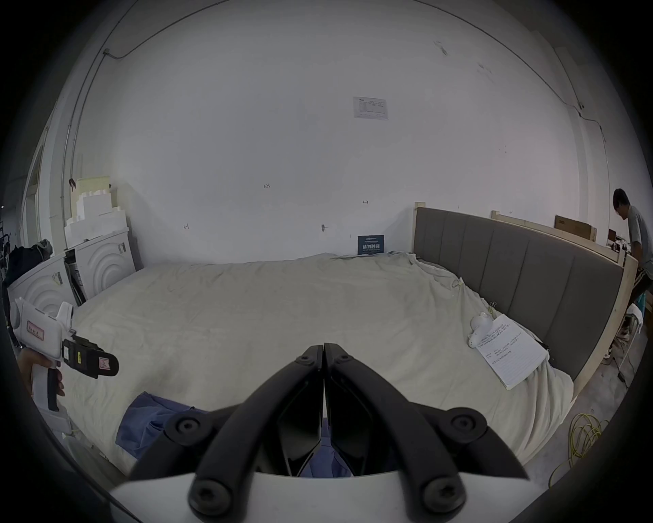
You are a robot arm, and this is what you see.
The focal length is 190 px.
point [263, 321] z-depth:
56.7 centimetres
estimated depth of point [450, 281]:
69.5 centimetres
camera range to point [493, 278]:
49.5 centimetres
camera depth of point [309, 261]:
113.7 centimetres
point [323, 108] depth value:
96.6 centimetres
